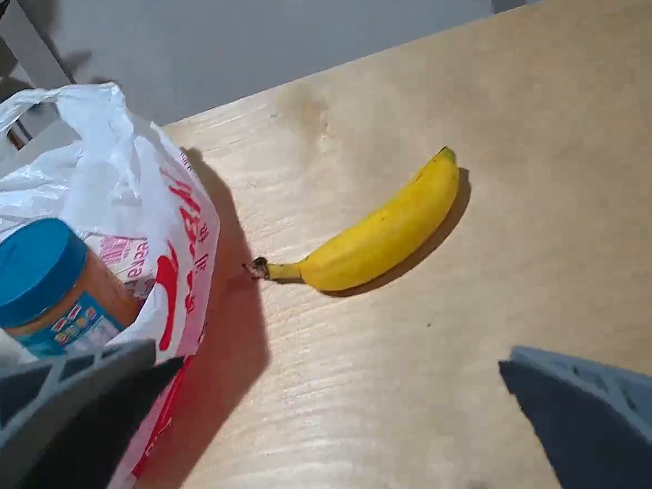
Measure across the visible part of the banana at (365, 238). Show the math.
Physical span ≈ 11.9 cm
Endpoints: (297, 279), (459, 183)
Apparent span = √((459 - 297)² + (279 - 183)²) = 188 px
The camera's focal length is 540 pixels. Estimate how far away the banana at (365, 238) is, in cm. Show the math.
Distance = focal length × physical span / apparent span = 540 × 11.9 / 188 = 34.2 cm
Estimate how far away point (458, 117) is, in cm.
43.0
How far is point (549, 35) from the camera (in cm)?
47.2
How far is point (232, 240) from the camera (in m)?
0.411
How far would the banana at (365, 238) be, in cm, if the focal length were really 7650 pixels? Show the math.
Distance = focal length × physical span / apparent span = 7650 × 11.9 / 188 = 484.2 cm
